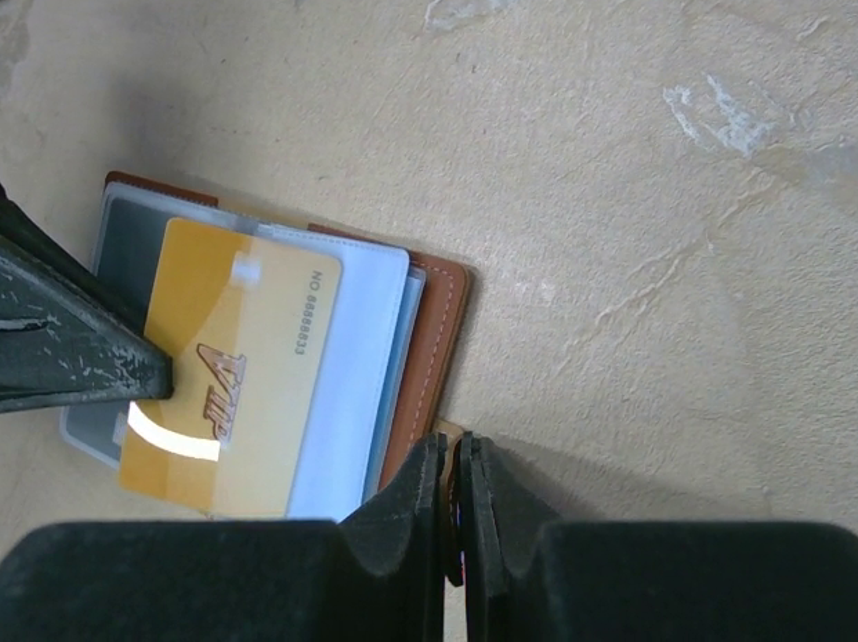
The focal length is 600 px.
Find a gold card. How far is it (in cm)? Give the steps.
Pixel: (243, 289)
Opposite edges: (194, 507), (256, 238)
Size in pixels = √((256 - 194)² + (507 - 238)²) = 276 px
Real size ≈ 8.5 cm
Distance = focal length · real size / size in pixels = 600 · 8.5 / 276 = 18.5 cm
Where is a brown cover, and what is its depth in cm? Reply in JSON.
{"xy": [446, 275], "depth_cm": 16.0}
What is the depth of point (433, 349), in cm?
16.0
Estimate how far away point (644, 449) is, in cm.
13.6
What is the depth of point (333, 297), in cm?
16.8
